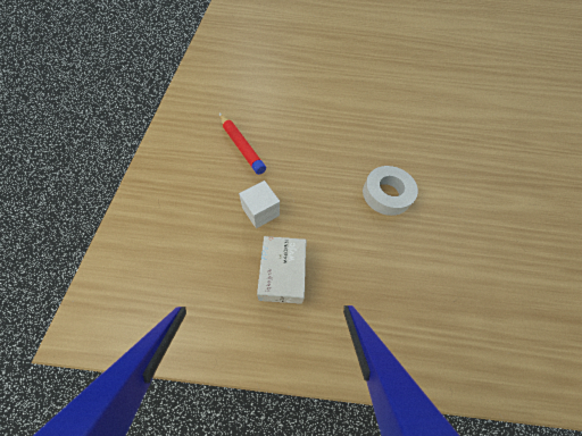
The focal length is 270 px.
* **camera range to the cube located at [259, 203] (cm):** 30.4
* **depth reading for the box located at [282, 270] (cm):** 27.3
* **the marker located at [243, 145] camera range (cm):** 36.7
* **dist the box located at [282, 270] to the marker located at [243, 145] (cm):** 18.6
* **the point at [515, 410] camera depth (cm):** 25.0
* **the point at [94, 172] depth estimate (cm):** 110.1
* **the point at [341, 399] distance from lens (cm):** 24.9
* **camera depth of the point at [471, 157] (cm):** 39.5
